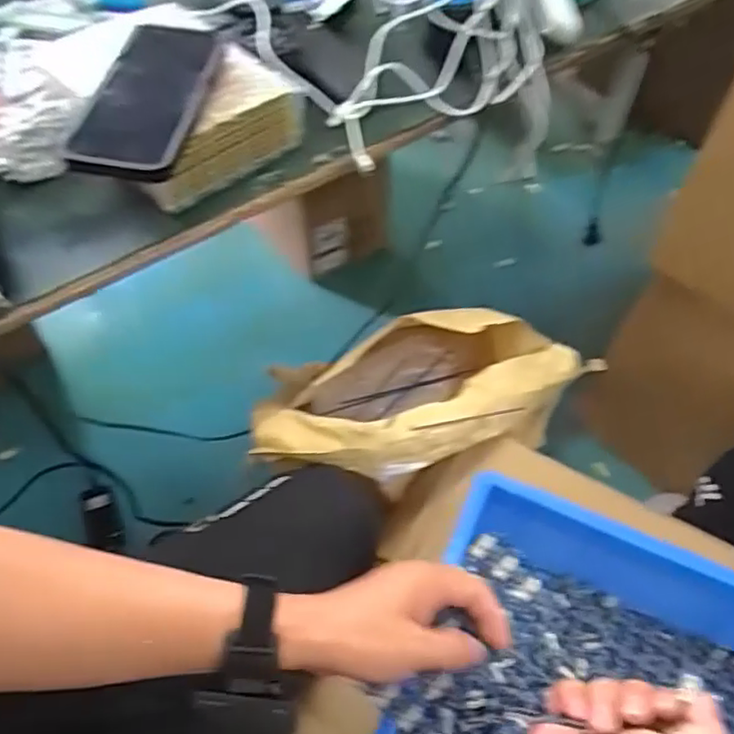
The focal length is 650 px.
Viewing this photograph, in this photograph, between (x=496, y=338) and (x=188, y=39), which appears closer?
(x=188, y=39)

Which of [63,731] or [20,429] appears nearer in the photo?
[63,731]

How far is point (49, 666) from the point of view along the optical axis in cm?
36.9

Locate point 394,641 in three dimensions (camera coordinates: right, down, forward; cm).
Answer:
(1.8, 17.3, 38.8)

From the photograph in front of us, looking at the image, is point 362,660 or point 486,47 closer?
point 362,660

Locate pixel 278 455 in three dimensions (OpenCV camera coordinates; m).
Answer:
(-0.092, 0.098, 0.682)

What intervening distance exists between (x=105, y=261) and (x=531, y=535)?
45.9cm

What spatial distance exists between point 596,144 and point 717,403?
0.805m

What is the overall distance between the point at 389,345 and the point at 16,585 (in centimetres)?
53.2

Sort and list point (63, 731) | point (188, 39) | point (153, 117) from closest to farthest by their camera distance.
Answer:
point (63, 731), point (153, 117), point (188, 39)

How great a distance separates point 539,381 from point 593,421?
0.644 m

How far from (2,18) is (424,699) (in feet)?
2.344

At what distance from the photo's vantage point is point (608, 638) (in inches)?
24.27

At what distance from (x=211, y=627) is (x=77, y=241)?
0.299 m

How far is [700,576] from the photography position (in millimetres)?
575

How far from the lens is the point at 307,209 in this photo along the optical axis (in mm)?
1336

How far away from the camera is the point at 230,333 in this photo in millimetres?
1371

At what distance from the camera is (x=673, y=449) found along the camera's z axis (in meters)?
1.258

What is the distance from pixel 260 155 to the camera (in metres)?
0.567

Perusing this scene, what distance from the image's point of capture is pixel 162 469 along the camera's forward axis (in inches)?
46.43

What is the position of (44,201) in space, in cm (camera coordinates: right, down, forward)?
(-24.8, -12.4, 53.6)

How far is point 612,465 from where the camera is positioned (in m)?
1.194

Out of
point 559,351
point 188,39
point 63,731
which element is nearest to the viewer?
point 63,731
